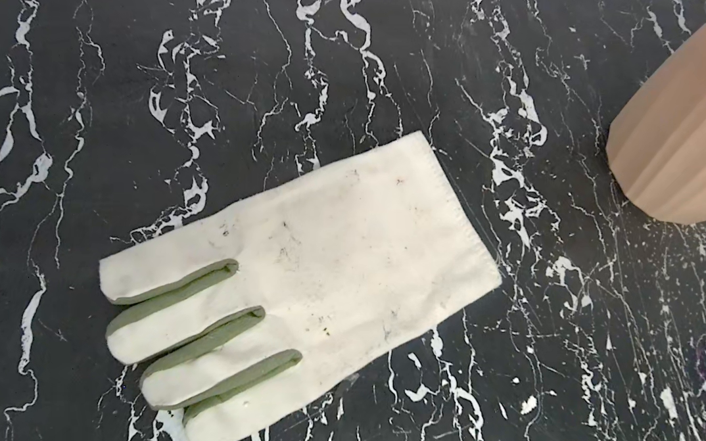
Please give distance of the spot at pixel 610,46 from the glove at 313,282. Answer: Roughly 36.8 cm
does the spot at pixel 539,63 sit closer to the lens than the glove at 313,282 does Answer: No
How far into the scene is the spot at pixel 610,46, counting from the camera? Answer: Roughly 44.6 cm
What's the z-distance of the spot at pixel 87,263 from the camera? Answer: Roughly 28.0 cm
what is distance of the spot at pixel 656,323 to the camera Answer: Roughly 35.2 cm
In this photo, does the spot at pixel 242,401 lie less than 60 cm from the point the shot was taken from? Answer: Yes
